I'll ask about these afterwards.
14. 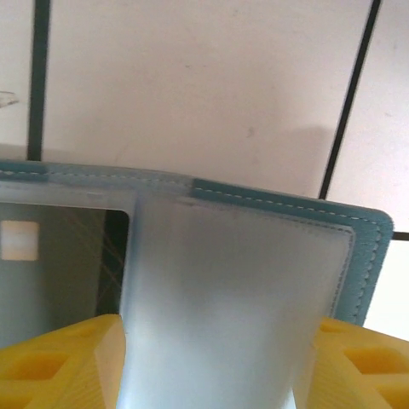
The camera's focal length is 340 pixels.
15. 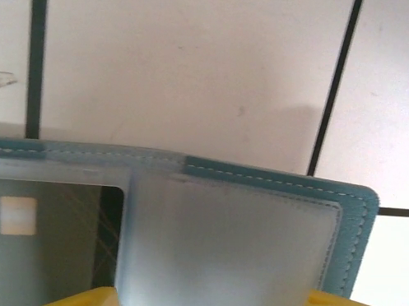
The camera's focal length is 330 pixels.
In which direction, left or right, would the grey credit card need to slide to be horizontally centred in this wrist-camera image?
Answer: right
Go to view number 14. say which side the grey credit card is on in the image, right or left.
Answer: left
